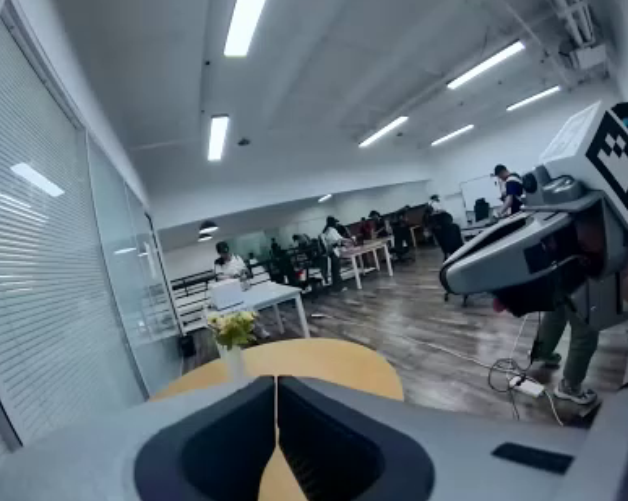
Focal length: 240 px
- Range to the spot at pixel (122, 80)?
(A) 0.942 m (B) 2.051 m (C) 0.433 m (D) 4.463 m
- B
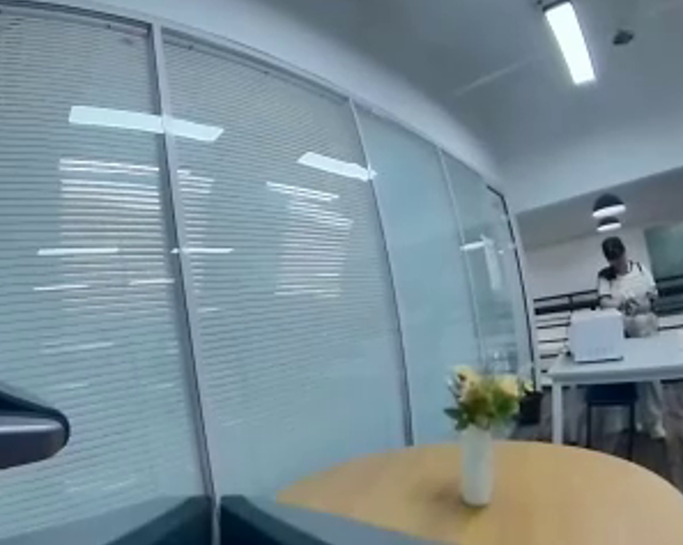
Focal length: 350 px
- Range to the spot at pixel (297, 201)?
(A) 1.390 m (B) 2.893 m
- A
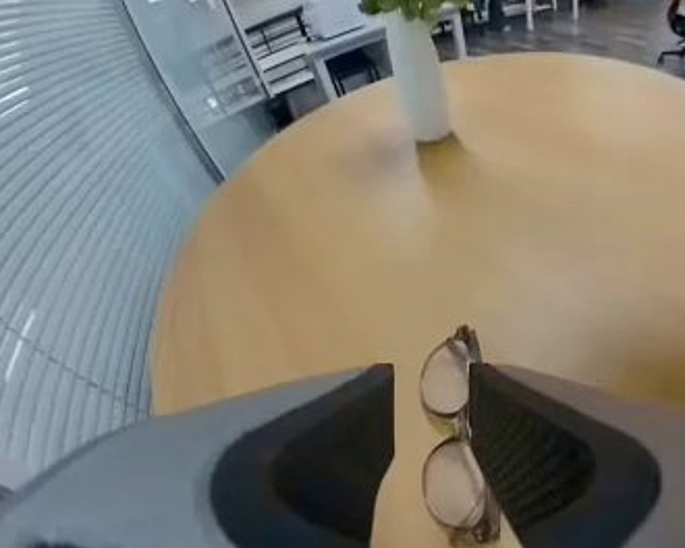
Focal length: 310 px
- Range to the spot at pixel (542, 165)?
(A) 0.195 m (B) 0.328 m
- B
